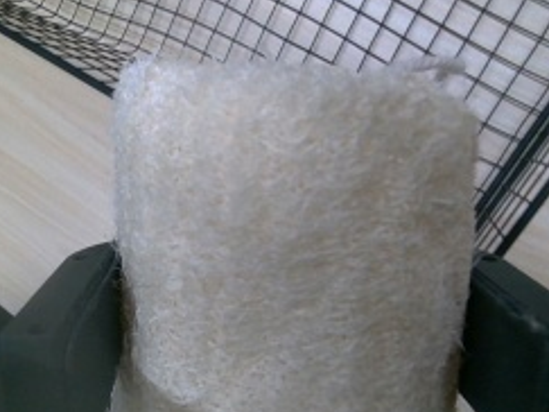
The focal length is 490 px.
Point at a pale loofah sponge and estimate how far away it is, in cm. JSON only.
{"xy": [297, 168], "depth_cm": 6.7}
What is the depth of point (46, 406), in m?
0.067
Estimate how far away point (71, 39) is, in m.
0.271
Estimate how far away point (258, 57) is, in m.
0.253
